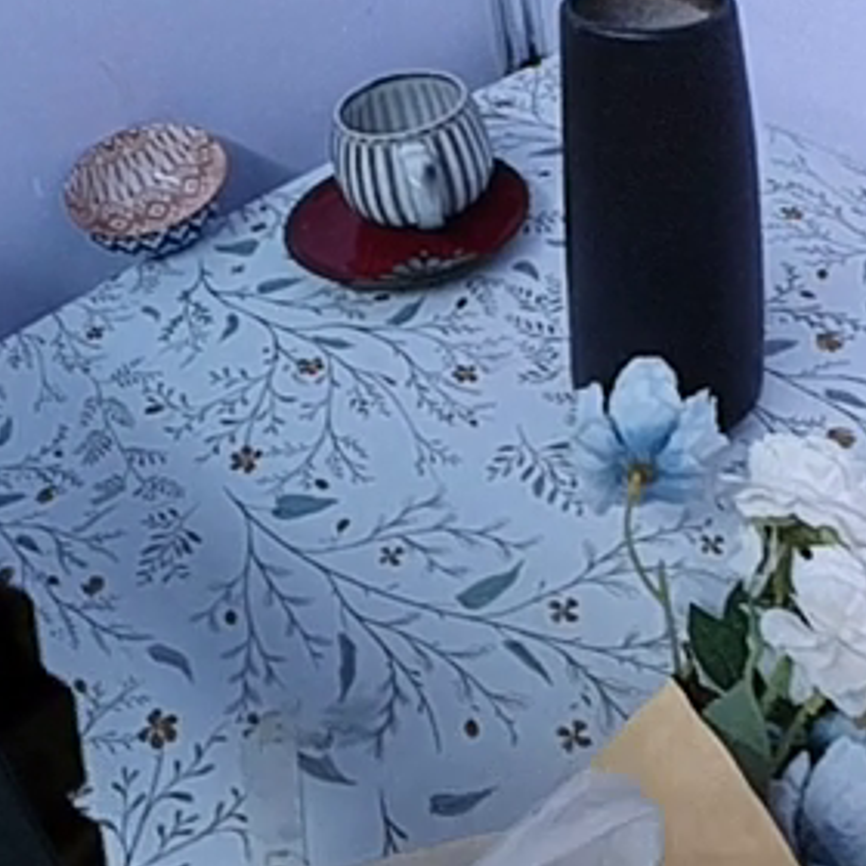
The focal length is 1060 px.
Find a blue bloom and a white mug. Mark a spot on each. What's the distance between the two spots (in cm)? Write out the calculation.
Blue bloom: pixel (657, 446), depth ≈ 39.0 cm
White mug: pixel (409, 137), depth ≈ 58.8 cm
Difference in the image plane ≈ 21.1 cm
Depth difference = 58.8 − 39.0 = 19.8 cm
Distance = √(difference in the image plane² + depth difference²) = √(21.1² + 19.8²) = 28.9 cm
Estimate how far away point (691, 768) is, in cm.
30.5
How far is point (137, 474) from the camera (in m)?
0.565
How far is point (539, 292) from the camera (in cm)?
59.9
